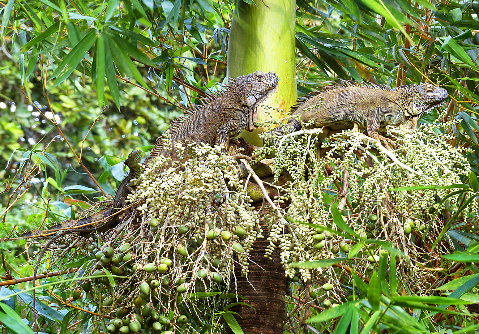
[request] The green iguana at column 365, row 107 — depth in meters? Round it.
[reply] 1.5 metres
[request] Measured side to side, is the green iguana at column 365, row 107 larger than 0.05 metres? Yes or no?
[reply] yes
